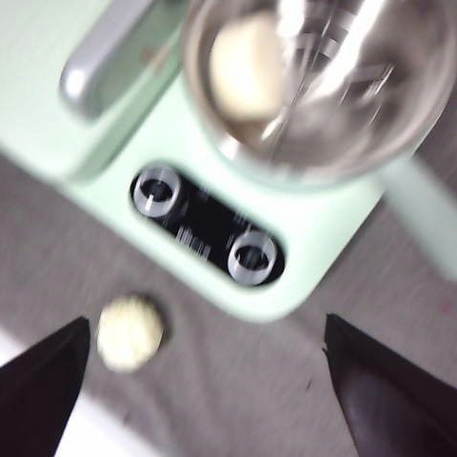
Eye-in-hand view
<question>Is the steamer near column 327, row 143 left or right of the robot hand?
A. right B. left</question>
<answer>A</answer>
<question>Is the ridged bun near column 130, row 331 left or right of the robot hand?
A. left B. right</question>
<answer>A</answer>
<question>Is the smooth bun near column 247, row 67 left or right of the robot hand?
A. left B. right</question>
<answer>B</answer>
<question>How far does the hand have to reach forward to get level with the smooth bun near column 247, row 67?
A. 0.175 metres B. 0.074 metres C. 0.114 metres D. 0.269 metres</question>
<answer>A</answer>
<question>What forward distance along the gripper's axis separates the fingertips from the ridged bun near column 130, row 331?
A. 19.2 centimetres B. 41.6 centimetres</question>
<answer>A</answer>
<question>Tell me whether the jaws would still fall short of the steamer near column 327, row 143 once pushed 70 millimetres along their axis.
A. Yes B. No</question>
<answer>A</answer>
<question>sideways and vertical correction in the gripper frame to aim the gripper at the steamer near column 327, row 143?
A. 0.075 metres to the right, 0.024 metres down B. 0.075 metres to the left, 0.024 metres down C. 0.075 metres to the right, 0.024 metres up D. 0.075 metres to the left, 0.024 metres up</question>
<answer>C</answer>
